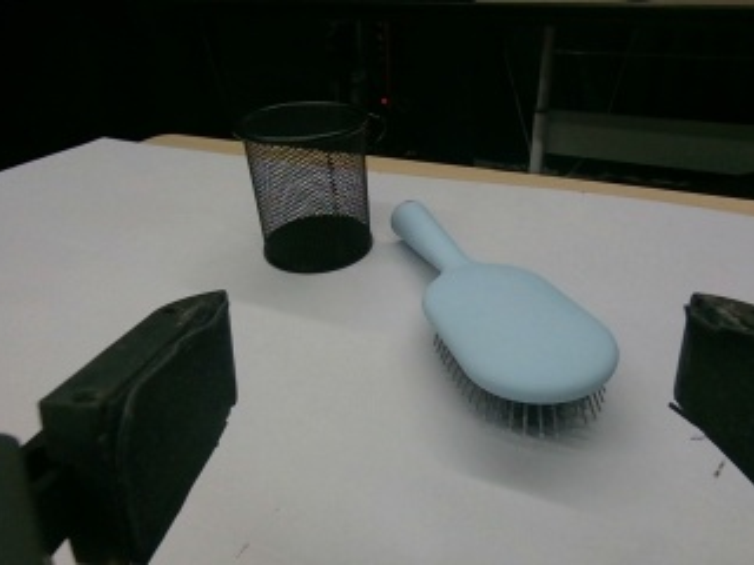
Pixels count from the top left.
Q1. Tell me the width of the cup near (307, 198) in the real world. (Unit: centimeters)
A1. 7.5 centimeters

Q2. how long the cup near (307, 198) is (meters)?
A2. 0.125 meters

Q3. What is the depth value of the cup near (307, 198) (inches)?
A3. 13.0 inches

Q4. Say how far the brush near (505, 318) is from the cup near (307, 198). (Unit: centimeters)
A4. 15.8 centimeters

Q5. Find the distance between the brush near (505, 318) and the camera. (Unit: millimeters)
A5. 244 millimeters

